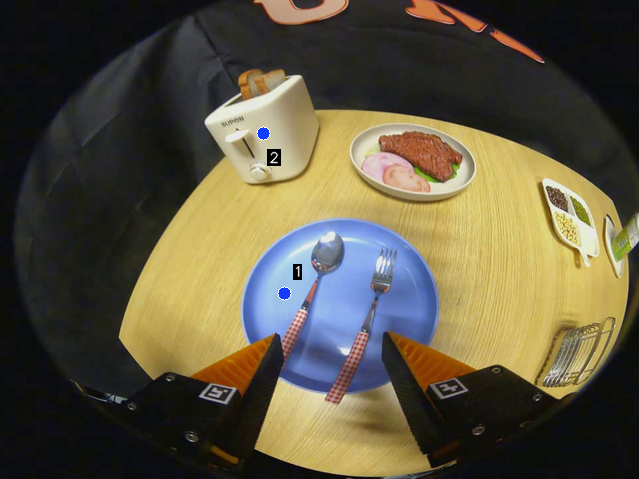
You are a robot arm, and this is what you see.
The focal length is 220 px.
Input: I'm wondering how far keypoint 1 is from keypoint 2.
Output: 24.4 cm
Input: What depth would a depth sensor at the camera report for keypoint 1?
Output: 23.9 cm
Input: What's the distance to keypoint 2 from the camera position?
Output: 26.4 cm
